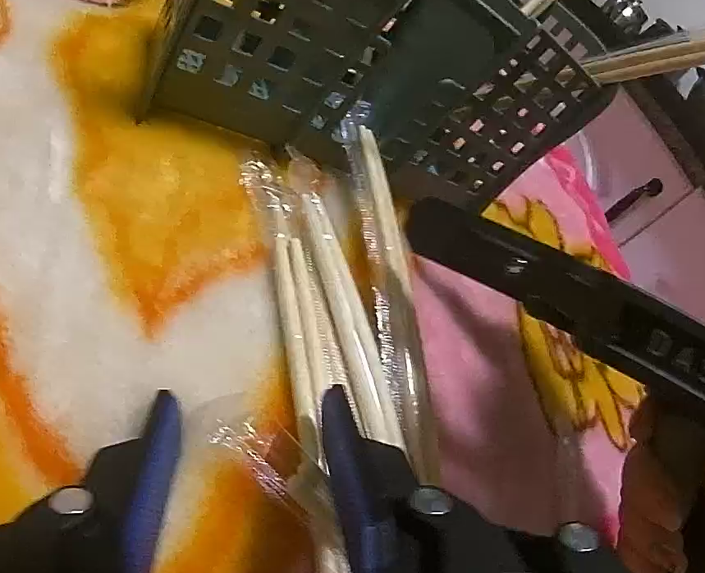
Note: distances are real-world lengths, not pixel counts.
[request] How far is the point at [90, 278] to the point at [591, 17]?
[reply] roughly 73.1 cm
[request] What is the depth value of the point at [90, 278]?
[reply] It's about 11.8 cm away.
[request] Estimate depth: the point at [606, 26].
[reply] Its depth is about 56.7 cm.
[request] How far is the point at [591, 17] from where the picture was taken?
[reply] The camera is 58.7 cm from the point at [591, 17].
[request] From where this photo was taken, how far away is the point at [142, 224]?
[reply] It's 13.8 cm away.
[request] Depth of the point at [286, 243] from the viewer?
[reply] Its depth is about 16.5 cm.
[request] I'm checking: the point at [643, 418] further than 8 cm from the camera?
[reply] yes
